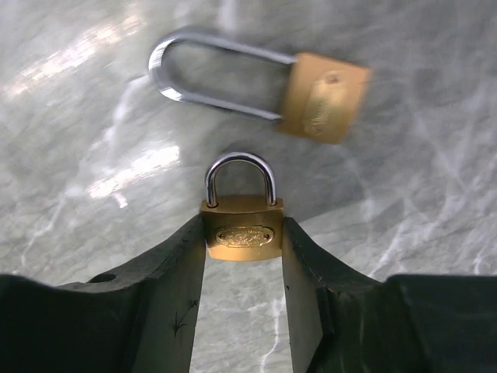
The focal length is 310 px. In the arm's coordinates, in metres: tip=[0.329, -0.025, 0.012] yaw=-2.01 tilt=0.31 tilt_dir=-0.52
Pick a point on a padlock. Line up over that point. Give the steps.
Padlock: at (242, 224)
Going straight down, the gripper lands at: (243, 222)
Gap right in the picture ~ 0.000 m
Gap up in the picture ~ 0.005 m
Picture right, in the arm's axes = (cos(yaw), sin(yaw)) = (cos(-2.01), sin(-2.01)) = (-0.425, -0.905)
Picture up, in the arm's axes = (-sin(yaw), cos(yaw)) = (0.905, -0.425)
Move = gap right * picture right + gap up * picture up = 0.000 * (-0.425, -0.905) + 0.005 * (0.905, -0.425) = (0.005, -0.002) m
Goal = tip + move = (0.329, -0.025) + (0.005, -0.002) = (0.334, -0.027) m
Length of the move = sqrt(0.005**2 + (-0.002)**2) = 0.005 m
Lined up to begin with (within 0.02 m)? 0.005 < 0.02, so yes
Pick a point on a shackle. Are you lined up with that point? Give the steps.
Shackle: at (227, 158)
Going straight down, the gripper lands at: (243, 222)
Gap right in the picture ~ -0.006 m
Gap up in the picture ~ 0.037 m
Picture right, in the arm's axes = (cos(yaw), sin(yaw)) = (cos(-2.01), sin(-2.01)) = (-0.425, -0.905)
Picture up, in the arm's axes = (-sin(yaw), cos(yaw)) = (0.905, -0.425)
Move = gap right * picture right + gap up * picture up = -0.006 * (-0.425, -0.905) + 0.037 * (0.905, -0.425) = (0.036, -0.010) m
Goal = tip + move = (0.329, -0.025) + (0.036, -0.010) = (0.365, -0.035) m
Length of the move = sqrt(0.036**2 + (-0.010)**2) = 0.037 m
Lined up (within 0.02 m)? 0.037 >= 0.02, so no
